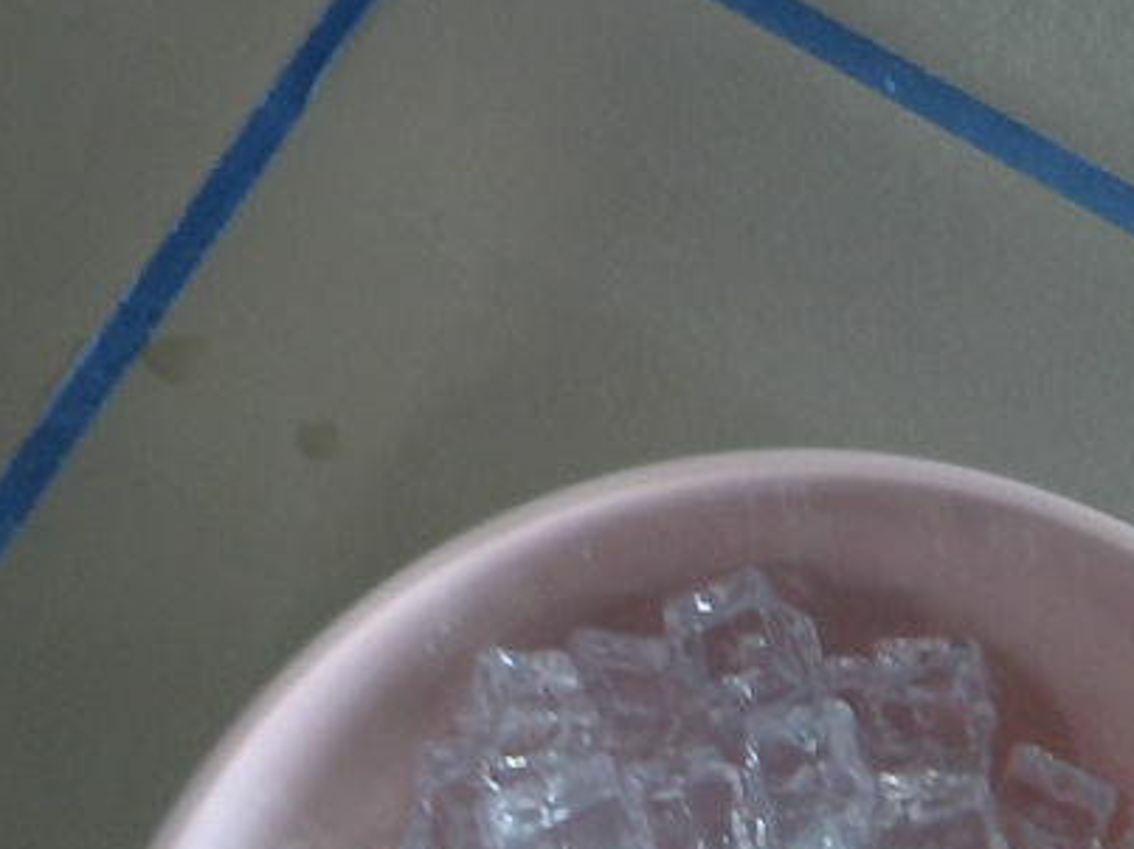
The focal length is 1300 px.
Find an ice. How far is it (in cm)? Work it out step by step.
Location: (749, 645)
Edges: (722, 582), (770, 702)
Apparent size = sqrt((770 - 722)^2 + (702 - 582)^2) = 129 px
Real size ≈ 2.3 cm
Depth = focal length * real size / apparent size = 1300 * 2.3 / 129 = 23.2 cm
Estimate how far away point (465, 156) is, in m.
0.292
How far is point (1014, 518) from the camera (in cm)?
19.2
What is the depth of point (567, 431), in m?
0.280
